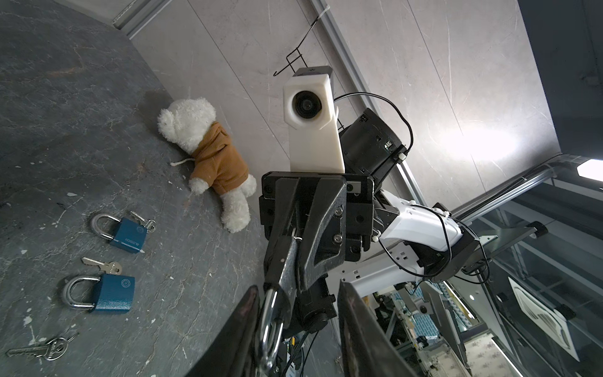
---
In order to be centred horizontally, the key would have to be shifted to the right.
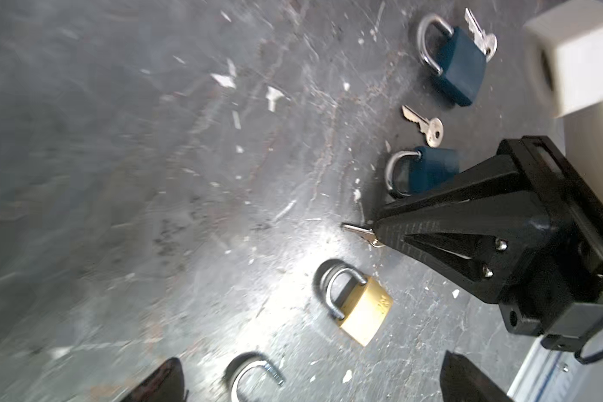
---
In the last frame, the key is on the right.
